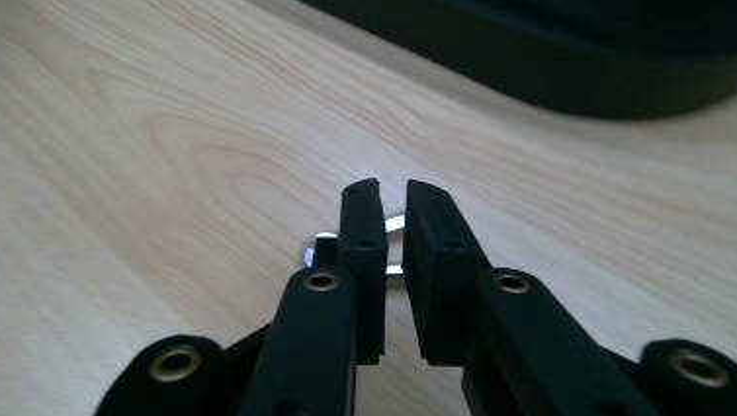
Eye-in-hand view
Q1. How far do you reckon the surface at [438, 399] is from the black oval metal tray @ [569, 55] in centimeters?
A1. 11.6 centimetres

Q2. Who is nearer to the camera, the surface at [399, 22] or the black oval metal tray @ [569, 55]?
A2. The black oval metal tray @ [569, 55]

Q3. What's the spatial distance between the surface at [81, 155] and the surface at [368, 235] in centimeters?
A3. 14.3 centimetres

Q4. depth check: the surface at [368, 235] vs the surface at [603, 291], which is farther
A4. The surface at [603, 291]

